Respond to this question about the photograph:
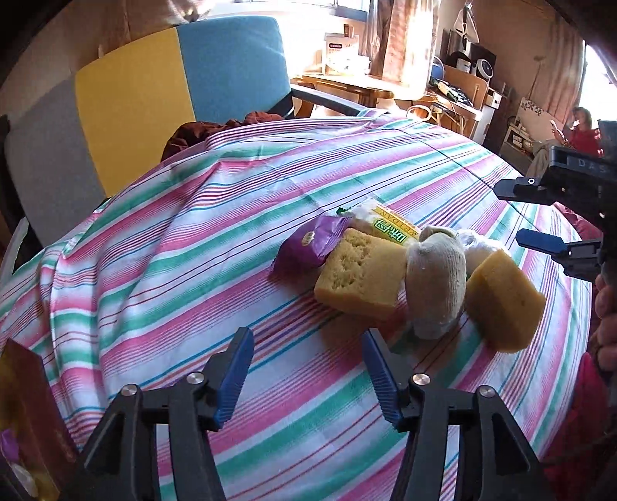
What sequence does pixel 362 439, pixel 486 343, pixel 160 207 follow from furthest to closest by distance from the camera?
1. pixel 160 207
2. pixel 486 343
3. pixel 362 439

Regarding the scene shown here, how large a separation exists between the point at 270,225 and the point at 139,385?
193 mm

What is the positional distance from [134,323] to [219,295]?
0.082 meters

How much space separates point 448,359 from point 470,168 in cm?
40.0

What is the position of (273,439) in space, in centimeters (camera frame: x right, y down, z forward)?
(-2.1, 10.9, 12.2)

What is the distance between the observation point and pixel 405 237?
0.206 m

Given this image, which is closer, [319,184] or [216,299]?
[216,299]

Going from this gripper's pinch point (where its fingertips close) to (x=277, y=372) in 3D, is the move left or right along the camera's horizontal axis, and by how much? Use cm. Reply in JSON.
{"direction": "left", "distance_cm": 2.0}

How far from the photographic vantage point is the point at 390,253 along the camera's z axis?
0.565 ft

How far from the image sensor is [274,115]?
1.985 ft

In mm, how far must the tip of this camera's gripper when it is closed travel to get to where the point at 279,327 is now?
47

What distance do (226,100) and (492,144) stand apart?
2318mm

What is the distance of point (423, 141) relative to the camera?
1.332ft

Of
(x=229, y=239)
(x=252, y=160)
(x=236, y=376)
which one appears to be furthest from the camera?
(x=252, y=160)

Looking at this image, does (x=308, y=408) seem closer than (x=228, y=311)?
Yes

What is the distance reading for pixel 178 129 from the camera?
0.421 metres

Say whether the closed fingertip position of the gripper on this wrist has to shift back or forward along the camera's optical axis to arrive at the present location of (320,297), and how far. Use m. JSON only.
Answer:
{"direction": "forward", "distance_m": 0.039}

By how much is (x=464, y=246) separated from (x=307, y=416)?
200 millimetres

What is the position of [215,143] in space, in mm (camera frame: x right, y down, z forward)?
(-133, -184, 292)

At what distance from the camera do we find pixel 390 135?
1.334 feet

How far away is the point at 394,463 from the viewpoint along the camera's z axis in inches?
4.30

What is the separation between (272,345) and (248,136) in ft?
1.054

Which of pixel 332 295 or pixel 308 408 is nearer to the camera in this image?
pixel 308 408

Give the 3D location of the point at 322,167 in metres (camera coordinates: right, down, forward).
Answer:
(0.022, -0.144, 0.310)

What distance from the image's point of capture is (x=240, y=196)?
266mm

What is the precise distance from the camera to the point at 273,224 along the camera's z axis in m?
0.239

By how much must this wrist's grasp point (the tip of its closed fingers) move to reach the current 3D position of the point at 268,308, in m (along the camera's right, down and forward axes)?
(-0.029, -0.005, 0.051)
